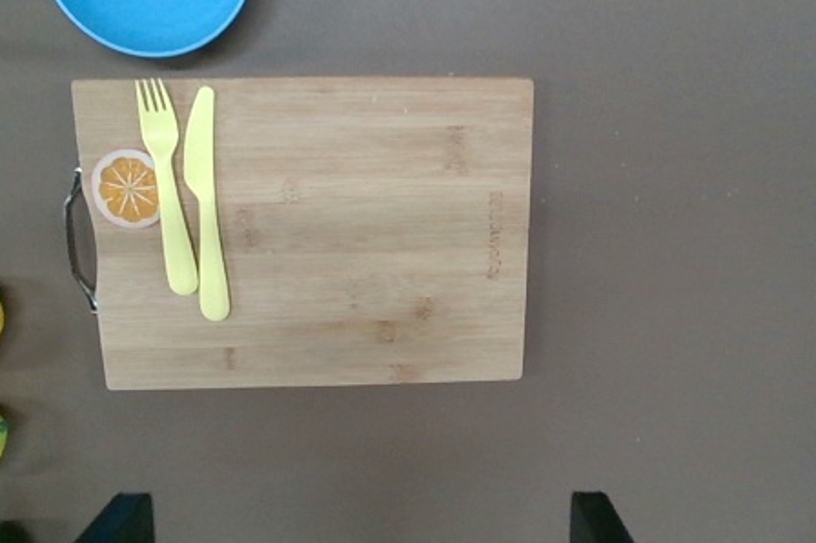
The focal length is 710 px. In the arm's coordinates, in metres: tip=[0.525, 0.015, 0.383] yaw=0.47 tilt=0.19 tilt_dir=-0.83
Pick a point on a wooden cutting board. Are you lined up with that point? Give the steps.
Wooden cutting board: at (372, 195)
Where the gripper would land: (367, 189)
Gap right in the image ~ 0.003 m
Gap up in the image ~ -0.005 m
Image right, in the arm's axes = (cos(yaw), sin(yaw)) = (cos(0.47), sin(0.47)) = (0.892, 0.453)
Image up, in the arm's axes = (-sin(yaw), cos(yaw)) = (-0.453, 0.892)
Move = gap right * image right + gap up * image up = 0.003 * (0.892, 0.453) + (-0.005) * (-0.453, 0.892) = (0.005, -0.003) m
Target = tip + move = (0.525, 0.015) + (0.005, -0.003) = (0.530, 0.012) m
Length of the move = sqrt(0.005**2 + (-0.003)**2) = 0.006 m
Lined up (within 0.02 m)? 0.006 < 0.02, so yes
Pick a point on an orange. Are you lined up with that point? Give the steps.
Orange: at (124, 195)
Where the gripper would land: (367, 189)
Gap right in the image ~ -0.175 m
Gap up in the image ~ 0.002 m
Image right, in the arm's axes = (cos(yaw), sin(yaw)) = (cos(0.47), sin(0.47)) = (0.892, 0.453)
Image up, in the arm's axes = (-sin(yaw), cos(yaw)) = (-0.453, 0.892)
Move = gap right * image right + gap up * image up = -0.175 * (0.892, 0.453) + 0.002 * (-0.453, 0.892) = (-0.157, -0.077) m
Target = tip + move = (0.525, 0.015) + (-0.157, -0.077) = (0.368, -0.062) m
Length of the move = sqrt((-0.157)**2 + (-0.077)**2) = 0.175 m
Lined up (within 0.02 m)? 0.175 >= 0.02, so no
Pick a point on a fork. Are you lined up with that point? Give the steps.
Fork: at (157, 115)
Where the gripper would land: (367, 189)
Gap right in the image ~ -0.145 m
Gap up in the image ~ 0.058 m
Image right, in the arm's axes = (cos(yaw), sin(yaw)) = (cos(0.47), sin(0.47)) = (0.892, 0.453)
Image up, in the arm's axes = (-sin(yaw), cos(yaw)) = (-0.453, 0.892)
Move = gap right * image right + gap up * image up = -0.145 * (0.892, 0.453) + 0.058 * (-0.453, 0.892) = (-0.156, -0.014) m
Target = tip + move = (0.525, 0.015) + (-0.156, -0.014) = (0.369, 0.001) m
Length of the move = sqrt((-0.156)**2 + (-0.014)**2) = 0.157 m
Lined up (within 0.02 m)? 0.157 >= 0.02, so no
